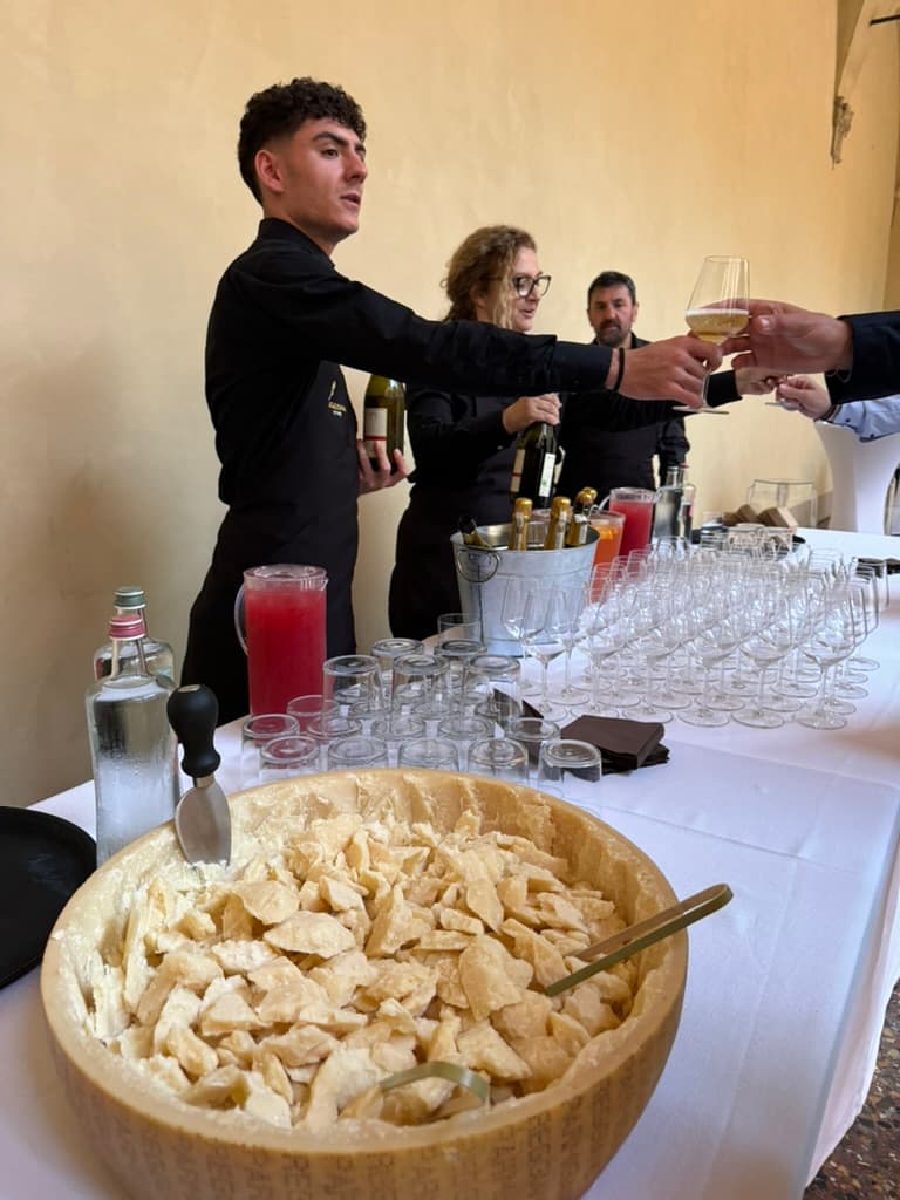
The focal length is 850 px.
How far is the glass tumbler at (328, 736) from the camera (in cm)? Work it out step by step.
Endpoints: (360, 721), (319, 766)
True size: about 7.2 cm
Size in the image = sqrt((360 - 319)^2 + (766 - 721)^2) = 61 px
Distance from the camera = focal length * true size / size in the image = 850 * 7.2 / 61 = 100.3 cm
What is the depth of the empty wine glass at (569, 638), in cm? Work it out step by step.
Endpoints: (582, 583), (564, 700)
True size: about 18.7 cm
Size in the image = sqrt((582 - 564)^2 + (700 - 583)^2) = 118 px
Distance from the camera = focal length * true size / size in the image = 850 * 18.7 / 118 = 134.7 cm
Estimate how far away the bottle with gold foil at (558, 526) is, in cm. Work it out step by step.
Endpoints: (563, 497), (554, 550)
True size: about 9.4 cm
Size in the image = sqrt((563 - 554)^2 + (550 - 497)^2) = 54 px
Distance from the camera = focal length * true size / size in the image = 850 * 9.4 / 54 = 148.0 cm
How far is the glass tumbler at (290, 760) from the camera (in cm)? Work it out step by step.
Endpoints: (259, 761), (320, 750)
True size: about 6.8 cm
Size in the image = sqrt((320 - 259)^2 + (761 - 750)^2) = 62 px
Distance from the camera = focal length * true size / size in the image = 850 * 6.8 / 62 = 93.2 cm
